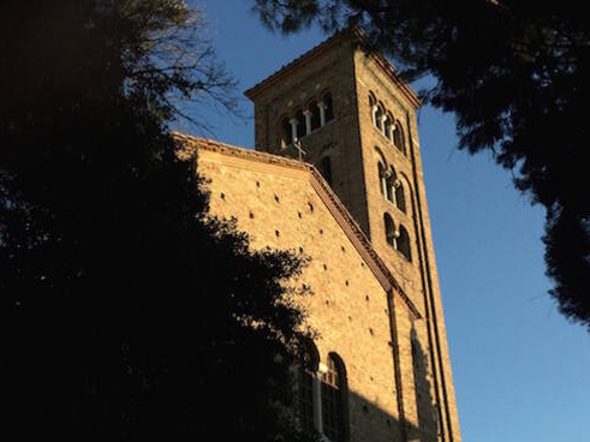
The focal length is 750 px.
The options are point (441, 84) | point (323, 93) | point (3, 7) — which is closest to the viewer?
point (3, 7)

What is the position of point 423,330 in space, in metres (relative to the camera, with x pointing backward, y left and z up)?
(-21.43, -3.68, -3.14)

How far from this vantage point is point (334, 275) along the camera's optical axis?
1462cm

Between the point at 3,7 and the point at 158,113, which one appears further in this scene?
the point at 158,113

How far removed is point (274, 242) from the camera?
13.5m

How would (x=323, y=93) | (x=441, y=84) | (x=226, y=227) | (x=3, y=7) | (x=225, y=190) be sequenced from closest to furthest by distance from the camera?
1. (x=3, y=7)
2. (x=441, y=84)
3. (x=226, y=227)
4. (x=225, y=190)
5. (x=323, y=93)

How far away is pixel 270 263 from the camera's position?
870 centimetres

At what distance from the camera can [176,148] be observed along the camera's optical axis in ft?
30.5

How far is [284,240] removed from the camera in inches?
541

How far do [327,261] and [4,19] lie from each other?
9888 mm

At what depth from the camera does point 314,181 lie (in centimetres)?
1537

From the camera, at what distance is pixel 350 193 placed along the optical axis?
2233 centimetres

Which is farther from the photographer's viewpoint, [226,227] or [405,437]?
[405,437]

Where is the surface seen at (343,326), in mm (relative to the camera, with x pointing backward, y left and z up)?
(-14085, -903, -1975)

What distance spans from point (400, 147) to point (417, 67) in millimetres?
19897

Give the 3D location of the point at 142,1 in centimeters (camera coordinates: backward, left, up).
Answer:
(-624, 127, 183)

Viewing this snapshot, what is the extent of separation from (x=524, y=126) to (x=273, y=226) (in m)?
7.14

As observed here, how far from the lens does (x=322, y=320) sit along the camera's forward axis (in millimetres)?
13578

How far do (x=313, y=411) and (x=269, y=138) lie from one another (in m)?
15.9

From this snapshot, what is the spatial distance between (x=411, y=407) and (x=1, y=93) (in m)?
11.3

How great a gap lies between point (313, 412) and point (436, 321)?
34.8 ft

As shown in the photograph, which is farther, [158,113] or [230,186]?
[230,186]

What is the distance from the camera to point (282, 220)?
46.0 feet
